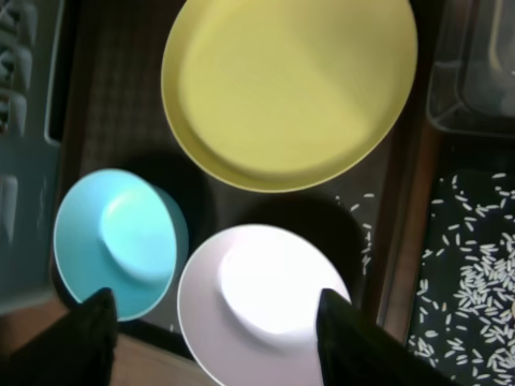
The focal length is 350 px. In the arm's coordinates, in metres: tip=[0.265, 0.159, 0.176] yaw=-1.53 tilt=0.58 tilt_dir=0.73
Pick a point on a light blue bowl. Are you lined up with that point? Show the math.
Light blue bowl: at (121, 225)
Spot straight below the gripper: (300, 244)
Offset right in the image ≈ -0.169 m
Offset up in the image ≈ 0.004 m
Image right, in the arm's axes = (cos(yaw), sin(yaw)) = (cos(-1.53), sin(-1.53)) = (0.041, -0.999)
Image up, in the arm's axes = (-sin(yaw), cos(yaw)) = (0.999, 0.041)
Move = offset right × image right + offset up × image up = -0.169 × (0.041, -0.999) + 0.004 × (0.999, 0.041) = (-0.003, 0.169) m
Goal = tip + move = (0.265, 0.159) + (-0.003, 0.169) = (0.262, 0.328) m
Length of the move = √((-0.003)² + 0.169²) = 0.169 m
Lined up (within 0.02 m)? 0.169 ≥ 0.02, so no
